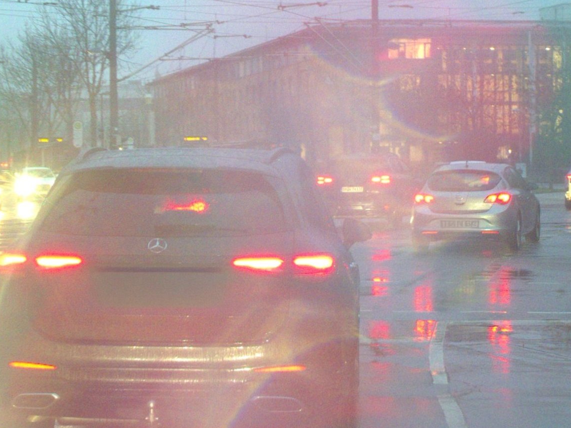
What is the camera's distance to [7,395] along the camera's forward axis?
766 cm

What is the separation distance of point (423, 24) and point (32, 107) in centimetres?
179

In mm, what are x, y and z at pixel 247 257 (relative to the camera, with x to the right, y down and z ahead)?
(-173, 193, 7703)

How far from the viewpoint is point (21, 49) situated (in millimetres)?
7557

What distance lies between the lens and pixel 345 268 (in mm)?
7680

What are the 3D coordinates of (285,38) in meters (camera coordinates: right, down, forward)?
(0.00, -0.78, 7.70)

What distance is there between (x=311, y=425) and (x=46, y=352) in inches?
48.6

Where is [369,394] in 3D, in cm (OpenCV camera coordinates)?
(37, 79, 760)

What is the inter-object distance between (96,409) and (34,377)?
318 millimetres

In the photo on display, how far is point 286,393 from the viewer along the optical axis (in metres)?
7.59

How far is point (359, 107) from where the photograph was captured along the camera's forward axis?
768 centimetres

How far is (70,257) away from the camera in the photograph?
775 cm

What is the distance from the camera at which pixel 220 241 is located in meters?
7.68

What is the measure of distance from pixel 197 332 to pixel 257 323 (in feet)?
0.89

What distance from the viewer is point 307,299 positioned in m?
7.68

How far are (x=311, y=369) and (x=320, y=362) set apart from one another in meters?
0.10

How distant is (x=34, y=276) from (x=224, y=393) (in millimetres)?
1011

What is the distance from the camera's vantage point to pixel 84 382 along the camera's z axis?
7668 mm
